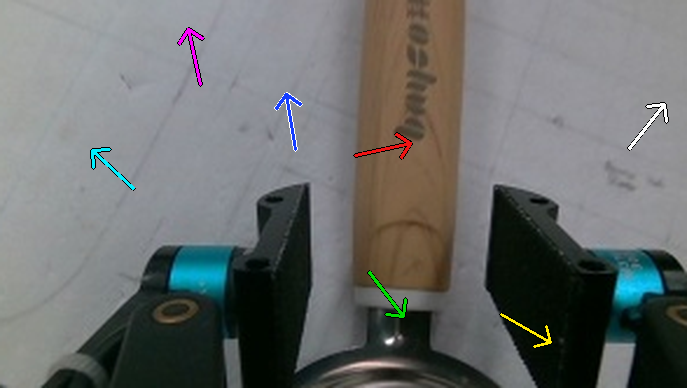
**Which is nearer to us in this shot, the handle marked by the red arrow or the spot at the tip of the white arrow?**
the handle marked by the red arrow

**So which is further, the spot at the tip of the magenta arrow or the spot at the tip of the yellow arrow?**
the spot at the tip of the magenta arrow

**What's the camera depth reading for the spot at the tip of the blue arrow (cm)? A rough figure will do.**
13 centimetres

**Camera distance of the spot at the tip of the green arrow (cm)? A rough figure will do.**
11 centimetres

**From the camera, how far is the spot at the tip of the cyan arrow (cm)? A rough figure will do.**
12 centimetres

